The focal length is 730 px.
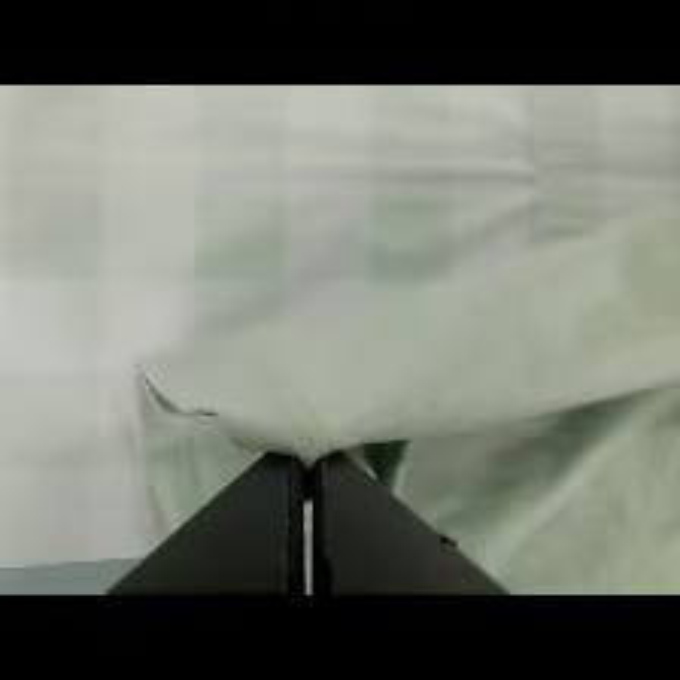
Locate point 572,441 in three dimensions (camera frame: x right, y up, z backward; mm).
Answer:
(119, -42, -338)

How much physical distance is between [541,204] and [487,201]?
0.03 metres

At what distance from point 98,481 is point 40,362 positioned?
54 mm

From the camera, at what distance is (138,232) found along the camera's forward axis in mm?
312

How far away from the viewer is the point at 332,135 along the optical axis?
333mm

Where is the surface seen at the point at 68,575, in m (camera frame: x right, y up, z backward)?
(-0.101, -0.091, -0.295)

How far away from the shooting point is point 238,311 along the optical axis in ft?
1.04

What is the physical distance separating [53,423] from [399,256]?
0.545 ft

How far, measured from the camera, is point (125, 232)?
0.31 meters

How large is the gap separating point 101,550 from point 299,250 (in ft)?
0.50

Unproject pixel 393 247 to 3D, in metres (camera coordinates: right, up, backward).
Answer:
(0.035, 0.048, -0.332)

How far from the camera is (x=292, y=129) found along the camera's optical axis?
12.98 inches

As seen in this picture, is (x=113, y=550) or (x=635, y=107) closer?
(x=113, y=550)

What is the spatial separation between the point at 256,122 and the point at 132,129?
0.05 m

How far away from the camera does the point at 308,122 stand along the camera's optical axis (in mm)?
331

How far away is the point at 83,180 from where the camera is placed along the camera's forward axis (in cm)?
31.0

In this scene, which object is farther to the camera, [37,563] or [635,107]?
[635,107]

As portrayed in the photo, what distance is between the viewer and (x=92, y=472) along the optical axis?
0.30 metres

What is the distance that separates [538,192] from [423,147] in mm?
60

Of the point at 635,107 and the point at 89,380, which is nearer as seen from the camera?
the point at 89,380

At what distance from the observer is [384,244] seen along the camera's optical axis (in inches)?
13.05
